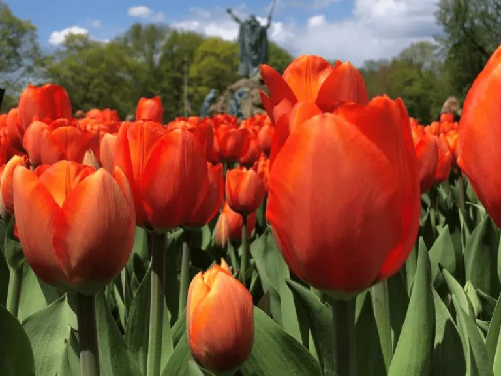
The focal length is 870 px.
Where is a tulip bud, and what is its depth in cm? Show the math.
Location: (220, 320)
Edge pixels: (214, 265), (224, 371)
Size in pixels = √((224 - 214)² + (371 - 265)²) = 106 px
Real size ≈ 4.9 cm
Distance from the camera = focal length · real size / size in pixels = 870 · 4.9 / 106 = 40.2 cm
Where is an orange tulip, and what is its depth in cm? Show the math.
Location: (346, 196)
Edge pixels: (327, 288), (374, 98)
Size in pixels = √((374 - 327)² + (288 - 98)²) = 196 px
Real size ≈ 7.4 cm
Distance from the camera = focal length · real size / size in pixels = 870 · 7.4 / 196 = 32.8 cm
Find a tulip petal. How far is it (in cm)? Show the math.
Location: (95, 230)
Edge pixels: (92, 282), (100, 168)
Size in pixels = √((100 - 92)² + (282 - 168)²) = 114 px
Real size ≈ 5.1 cm
Distance from the camera = focal length · real size / size in pixels = 870 · 5.1 / 114 = 38.9 cm
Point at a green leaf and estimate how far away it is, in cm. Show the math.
Location: (417, 326)
Edge pixels: (409, 375), (422, 242)
Size in pixels = √((422 - 409)² + (375 - 242)²) = 134 px
Real size ≈ 6.9 cm
Distance from the camera = focal length · real size / size in pixels = 870 · 6.9 / 134 = 44.8 cm
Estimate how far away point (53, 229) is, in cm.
38.5
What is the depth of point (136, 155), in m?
0.47
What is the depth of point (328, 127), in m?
0.32
